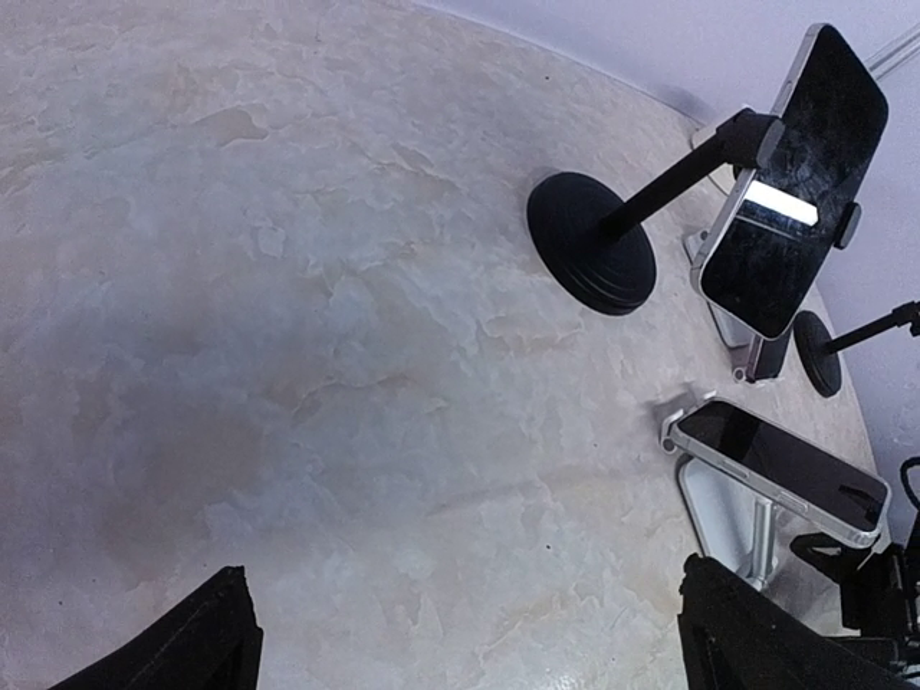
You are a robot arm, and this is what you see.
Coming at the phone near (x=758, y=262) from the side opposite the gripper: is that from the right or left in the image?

Right.

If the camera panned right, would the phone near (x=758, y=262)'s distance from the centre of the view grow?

No.

